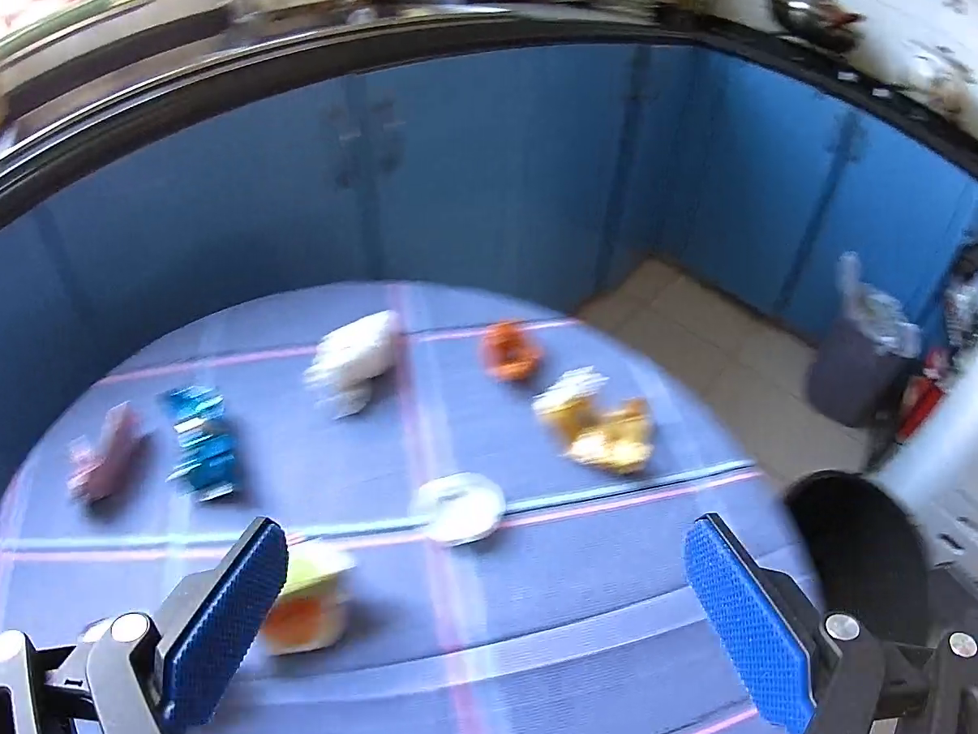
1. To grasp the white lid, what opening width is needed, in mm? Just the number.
50
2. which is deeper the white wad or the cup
white wad
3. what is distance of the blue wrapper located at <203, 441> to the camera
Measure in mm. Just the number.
273
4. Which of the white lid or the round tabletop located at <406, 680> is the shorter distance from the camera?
round tabletop
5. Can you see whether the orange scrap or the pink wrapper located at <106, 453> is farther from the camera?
orange scrap
